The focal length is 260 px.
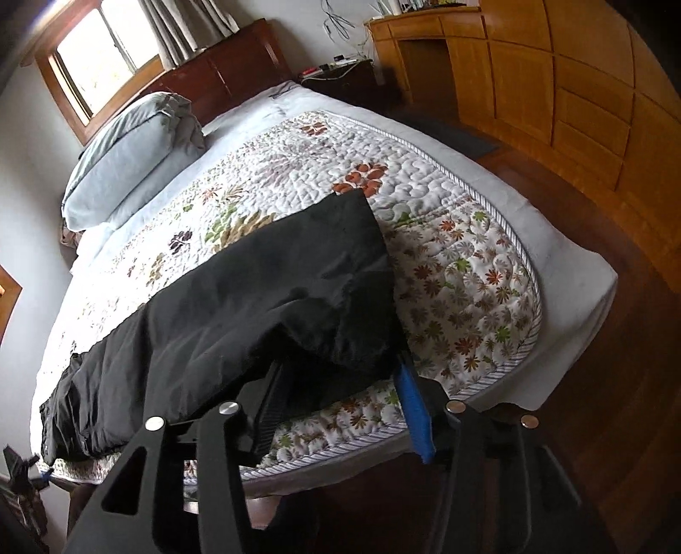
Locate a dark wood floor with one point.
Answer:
(617, 362)

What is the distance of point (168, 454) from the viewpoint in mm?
53

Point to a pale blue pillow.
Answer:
(132, 158)

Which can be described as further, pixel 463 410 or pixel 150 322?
pixel 150 322

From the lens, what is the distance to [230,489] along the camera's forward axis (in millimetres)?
42

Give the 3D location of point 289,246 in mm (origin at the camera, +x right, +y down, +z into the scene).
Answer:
(-44, -36, 219)

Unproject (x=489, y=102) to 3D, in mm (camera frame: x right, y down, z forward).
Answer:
(764, -950, 913)

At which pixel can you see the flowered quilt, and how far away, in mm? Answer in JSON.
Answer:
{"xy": [468, 264], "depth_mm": 189}

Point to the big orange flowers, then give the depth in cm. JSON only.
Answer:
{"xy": [362, 179], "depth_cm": 29.3}

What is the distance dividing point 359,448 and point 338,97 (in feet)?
5.942

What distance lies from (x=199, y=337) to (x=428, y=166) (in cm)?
31.1

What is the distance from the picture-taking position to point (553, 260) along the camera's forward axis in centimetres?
17.0

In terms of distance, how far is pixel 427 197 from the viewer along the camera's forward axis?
9.58 inches

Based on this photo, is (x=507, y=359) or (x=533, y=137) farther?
(x=533, y=137)

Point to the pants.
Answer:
(264, 307)

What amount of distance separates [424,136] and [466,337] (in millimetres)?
324

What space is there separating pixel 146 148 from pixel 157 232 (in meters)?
0.502

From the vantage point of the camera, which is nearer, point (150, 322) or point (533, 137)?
point (150, 322)

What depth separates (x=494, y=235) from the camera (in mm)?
192

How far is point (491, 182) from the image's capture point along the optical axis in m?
0.237

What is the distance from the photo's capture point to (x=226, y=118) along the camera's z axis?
3.808ft

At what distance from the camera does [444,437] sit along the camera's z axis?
64 millimetres
